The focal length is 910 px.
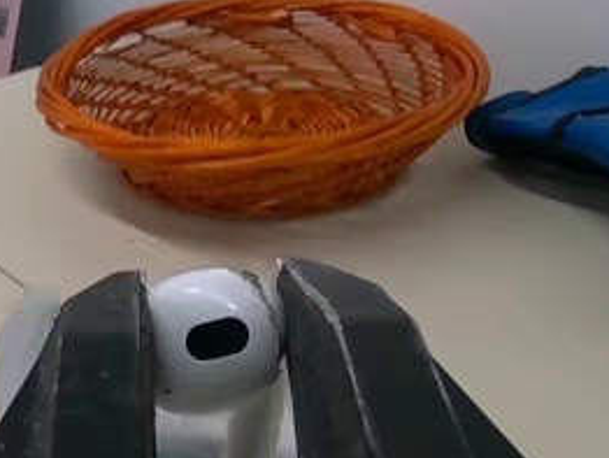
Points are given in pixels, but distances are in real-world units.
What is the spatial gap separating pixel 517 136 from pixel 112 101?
25.9 cm

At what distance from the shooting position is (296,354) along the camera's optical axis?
0.090 metres

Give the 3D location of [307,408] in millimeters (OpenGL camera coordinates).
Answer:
(0, -16, -83)

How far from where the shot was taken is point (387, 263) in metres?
0.495

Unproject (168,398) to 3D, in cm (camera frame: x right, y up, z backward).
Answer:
(-1.5, -1.8, -9.6)

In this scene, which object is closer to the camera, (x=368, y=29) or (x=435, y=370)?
(x=435, y=370)

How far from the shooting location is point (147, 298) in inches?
3.51

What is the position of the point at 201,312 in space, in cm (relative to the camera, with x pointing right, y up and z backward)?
(-1.1, -0.9, -9.5)

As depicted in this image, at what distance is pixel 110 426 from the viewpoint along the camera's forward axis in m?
0.067

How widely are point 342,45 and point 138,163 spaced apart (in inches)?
9.07

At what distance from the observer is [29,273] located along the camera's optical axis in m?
0.470

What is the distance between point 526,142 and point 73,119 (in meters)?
0.262

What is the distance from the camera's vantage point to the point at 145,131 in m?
0.603

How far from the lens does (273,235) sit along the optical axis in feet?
1.685

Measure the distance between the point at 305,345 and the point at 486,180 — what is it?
0.506 metres

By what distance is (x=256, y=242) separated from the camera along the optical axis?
1.659 ft

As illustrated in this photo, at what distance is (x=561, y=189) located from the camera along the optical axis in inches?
22.67

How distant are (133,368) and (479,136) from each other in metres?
0.530

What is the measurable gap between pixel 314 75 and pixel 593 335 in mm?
287
